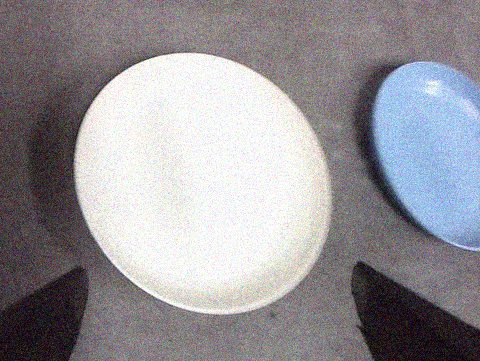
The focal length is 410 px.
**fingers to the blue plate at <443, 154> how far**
15.6 in

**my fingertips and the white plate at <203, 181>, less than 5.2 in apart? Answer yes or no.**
no

